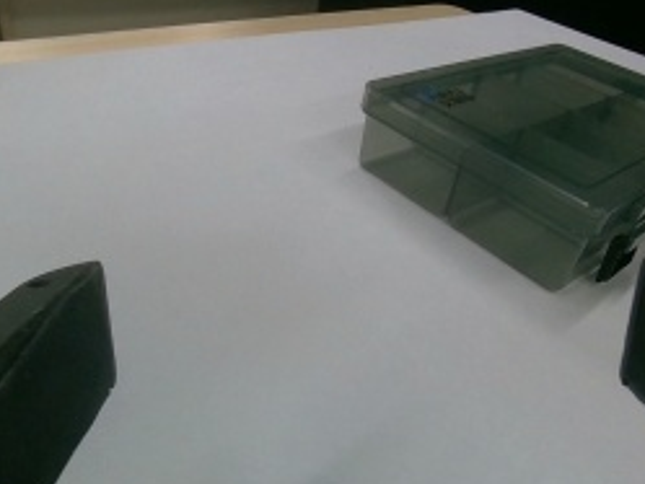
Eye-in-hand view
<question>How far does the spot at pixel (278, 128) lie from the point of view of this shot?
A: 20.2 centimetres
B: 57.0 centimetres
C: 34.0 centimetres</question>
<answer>C</answer>
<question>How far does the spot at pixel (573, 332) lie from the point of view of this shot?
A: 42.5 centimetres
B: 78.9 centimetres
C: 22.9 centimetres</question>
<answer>C</answer>
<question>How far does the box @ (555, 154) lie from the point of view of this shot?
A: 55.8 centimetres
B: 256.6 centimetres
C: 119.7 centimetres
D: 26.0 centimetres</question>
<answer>D</answer>
